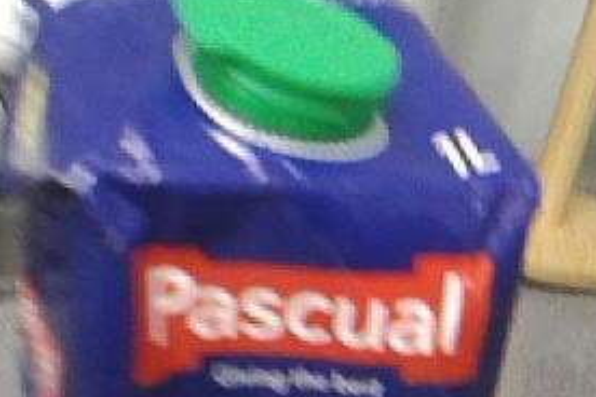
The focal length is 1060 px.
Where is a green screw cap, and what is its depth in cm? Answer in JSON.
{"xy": [286, 61], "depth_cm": 15.5}
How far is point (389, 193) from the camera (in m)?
0.153
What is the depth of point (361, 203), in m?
0.152
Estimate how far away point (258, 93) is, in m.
0.155
